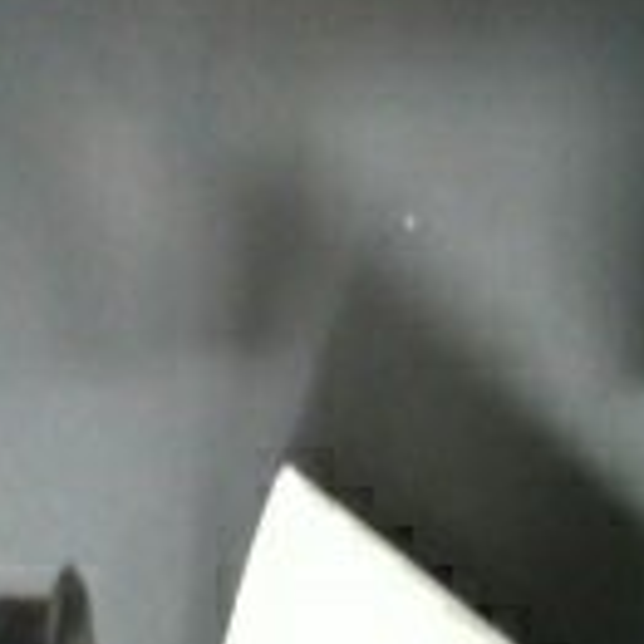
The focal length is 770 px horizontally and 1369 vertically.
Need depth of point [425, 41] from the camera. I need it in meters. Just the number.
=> 0.091
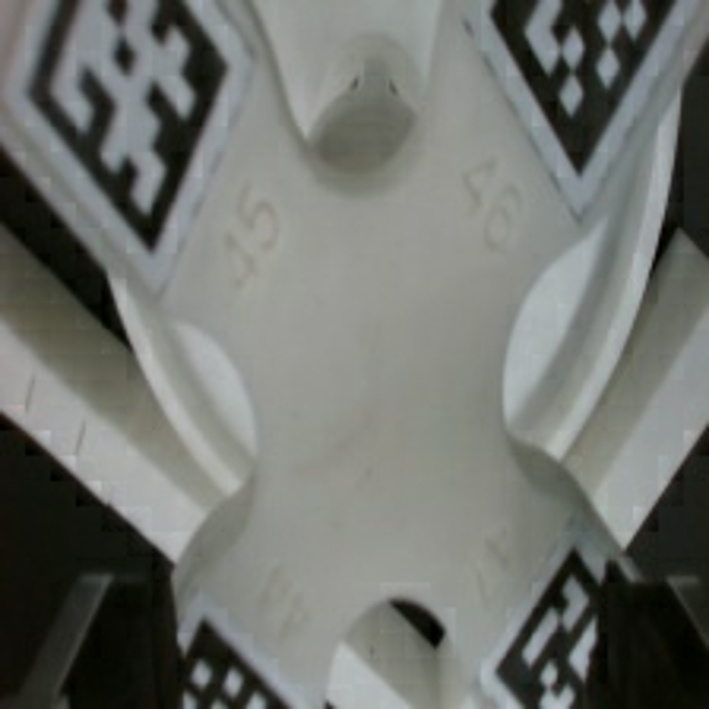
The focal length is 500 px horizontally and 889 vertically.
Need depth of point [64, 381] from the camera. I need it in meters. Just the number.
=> 0.194
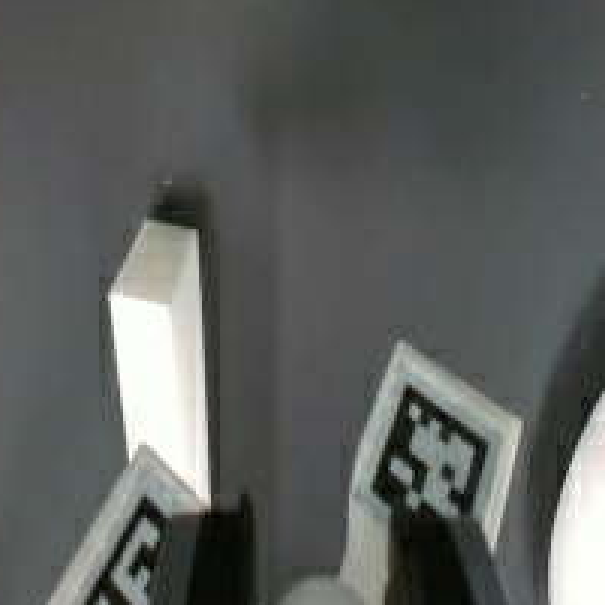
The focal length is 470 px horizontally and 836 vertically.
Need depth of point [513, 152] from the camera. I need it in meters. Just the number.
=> 0.154
